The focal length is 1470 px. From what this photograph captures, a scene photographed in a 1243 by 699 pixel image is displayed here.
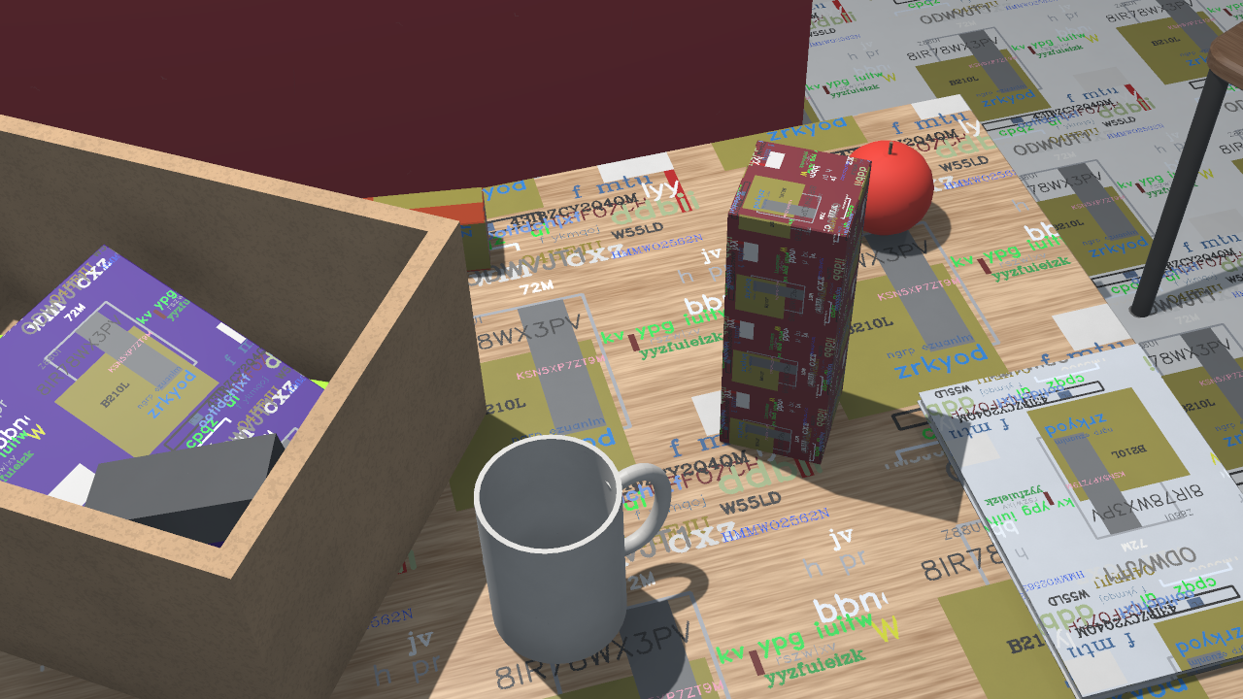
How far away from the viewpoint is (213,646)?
74.7 centimetres

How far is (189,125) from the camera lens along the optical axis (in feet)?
4.678

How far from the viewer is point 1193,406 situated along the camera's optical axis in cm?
202.8

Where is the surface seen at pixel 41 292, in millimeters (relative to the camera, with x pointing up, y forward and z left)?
(40, 1035, 409)

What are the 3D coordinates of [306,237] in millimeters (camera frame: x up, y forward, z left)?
(68, 887, 190)

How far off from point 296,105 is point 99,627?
0.767 m

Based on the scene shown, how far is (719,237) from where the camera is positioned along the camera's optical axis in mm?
1082

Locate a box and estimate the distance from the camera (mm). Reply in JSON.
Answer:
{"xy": [789, 297], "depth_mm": 837}

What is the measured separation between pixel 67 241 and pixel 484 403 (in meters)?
0.299

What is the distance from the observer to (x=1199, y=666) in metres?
0.821

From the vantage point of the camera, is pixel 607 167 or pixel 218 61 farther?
pixel 218 61

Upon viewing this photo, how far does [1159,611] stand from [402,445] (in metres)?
0.447

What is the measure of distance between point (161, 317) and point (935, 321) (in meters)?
0.513

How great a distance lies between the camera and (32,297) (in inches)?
41.08

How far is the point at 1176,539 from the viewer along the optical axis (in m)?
0.880

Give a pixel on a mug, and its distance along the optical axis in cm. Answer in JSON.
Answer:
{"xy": [554, 512], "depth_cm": 86.4}

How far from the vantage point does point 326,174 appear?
151.2cm

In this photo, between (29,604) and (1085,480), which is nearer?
(29,604)

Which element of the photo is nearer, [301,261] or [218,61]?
[301,261]
